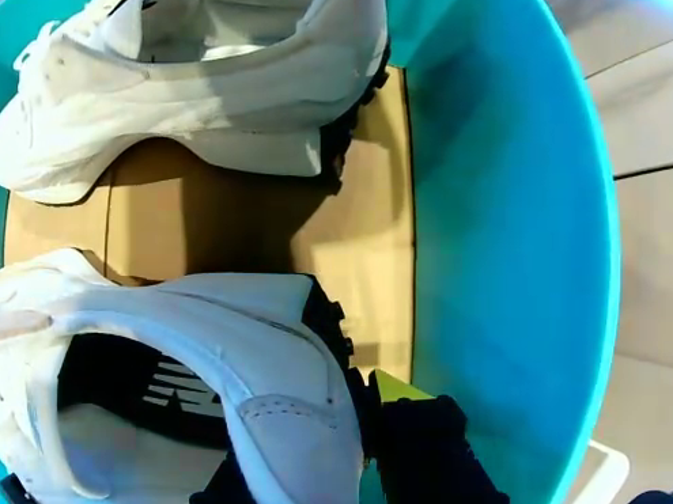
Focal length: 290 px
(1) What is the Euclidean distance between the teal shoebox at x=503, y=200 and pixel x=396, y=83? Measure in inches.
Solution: approx. 5.6 inches
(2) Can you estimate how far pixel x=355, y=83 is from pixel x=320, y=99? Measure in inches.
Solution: approx. 0.7 inches
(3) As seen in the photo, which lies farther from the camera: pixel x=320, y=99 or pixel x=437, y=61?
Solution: pixel x=437, y=61
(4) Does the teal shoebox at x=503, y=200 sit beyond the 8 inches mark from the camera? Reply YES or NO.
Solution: NO
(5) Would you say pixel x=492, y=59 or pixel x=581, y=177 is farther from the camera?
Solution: pixel x=492, y=59
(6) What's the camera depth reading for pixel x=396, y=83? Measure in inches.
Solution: approx. 7.6 inches
